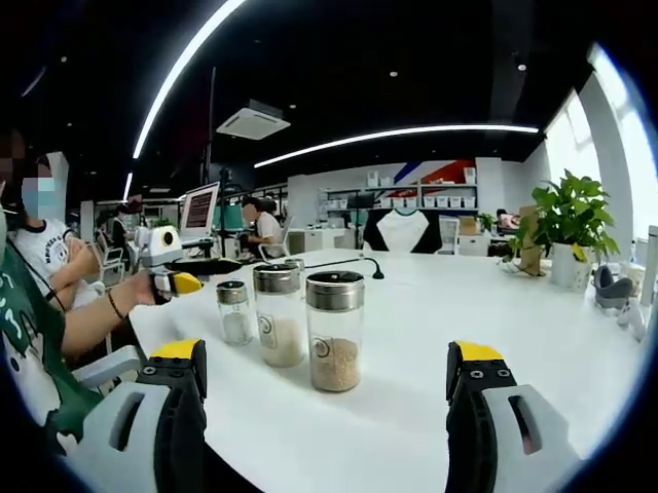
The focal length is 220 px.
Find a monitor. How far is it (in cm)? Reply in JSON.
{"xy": [195, 211], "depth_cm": 90.1}
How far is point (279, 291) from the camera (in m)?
0.223
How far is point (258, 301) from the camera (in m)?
0.229
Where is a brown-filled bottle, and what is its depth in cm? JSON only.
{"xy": [335, 332], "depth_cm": 17.7}
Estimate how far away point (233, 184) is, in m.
2.038
